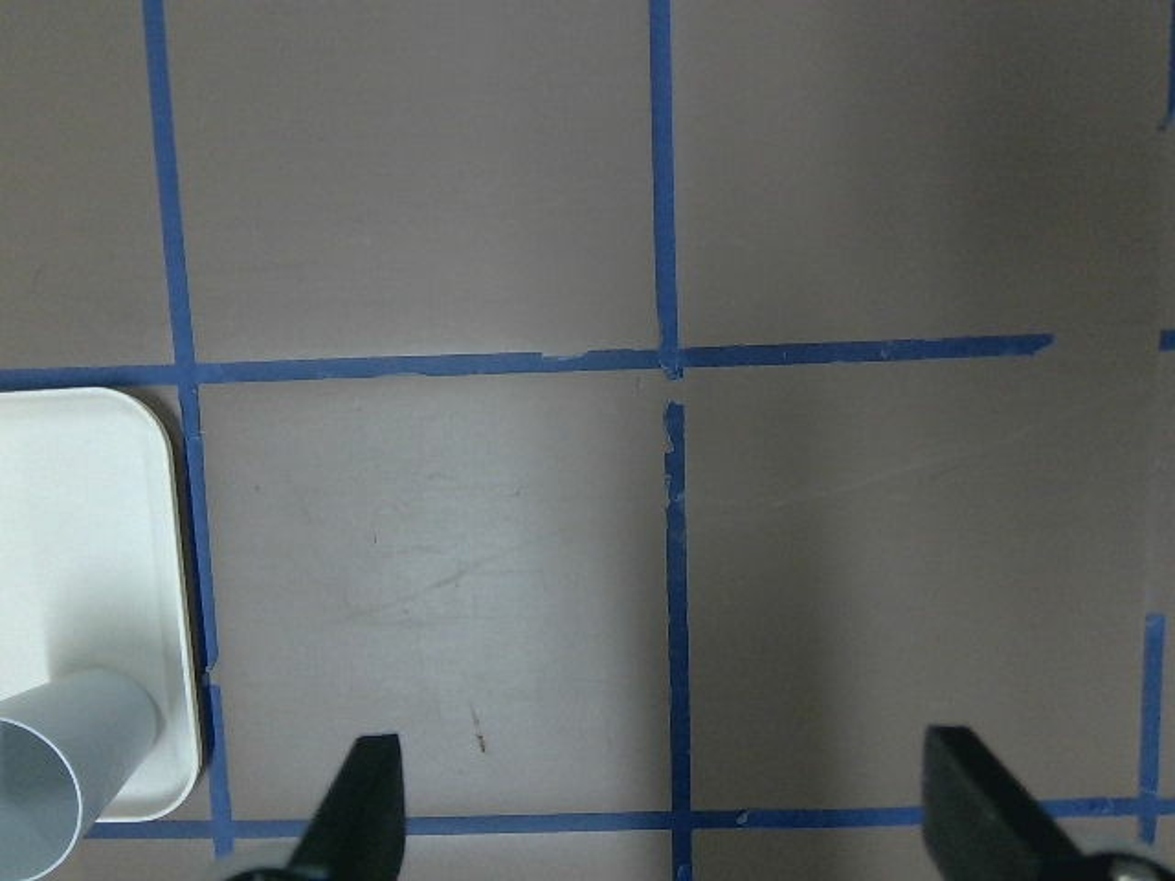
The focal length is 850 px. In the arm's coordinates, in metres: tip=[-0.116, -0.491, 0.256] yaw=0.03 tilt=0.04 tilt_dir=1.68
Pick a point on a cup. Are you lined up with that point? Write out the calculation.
Cup: at (79, 733)
Where the gripper would land: (623, 521)
Offset right in the image ≈ -0.244 m
Offset up in the image ≈ -0.080 m
Image right, in the arm's axes = (cos(yaw), sin(yaw)) = (cos(0.03), sin(0.03)) = (1.000, 0.030)
Image up, in the arm's axes = (-sin(yaw), cos(yaw)) = (-0.030, 1.000)
Move = offset right × image right + offset up × image up = -0.244 × (1.000, 0.030) + (-0.080) × (-0.030, 1.000) = (-0.242, -0.087) m
Target = tip + move = (-0.116, -0.491) + (-0.242, -0.087) = (-0.358, -0.578) m
Distance to move = √((-0.242)² + (-0.087)²) = 0.257 m
Lined up (within 0.02 m)? 0.257 ≥ 0.02, so no
